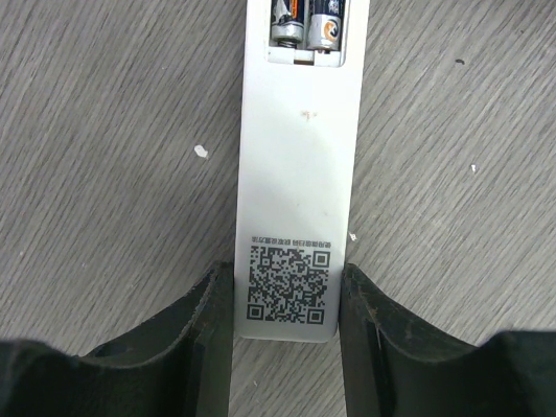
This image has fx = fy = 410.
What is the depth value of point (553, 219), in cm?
Roughly 14.5 cm.
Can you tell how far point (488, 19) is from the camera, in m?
Roughly 0.135 m.
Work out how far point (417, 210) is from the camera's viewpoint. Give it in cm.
Roughly 14.7 cm.
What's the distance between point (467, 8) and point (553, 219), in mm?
Roughly 81 mm.
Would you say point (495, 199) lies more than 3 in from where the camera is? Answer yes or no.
Yes.
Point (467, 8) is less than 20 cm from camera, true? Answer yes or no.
Yes.
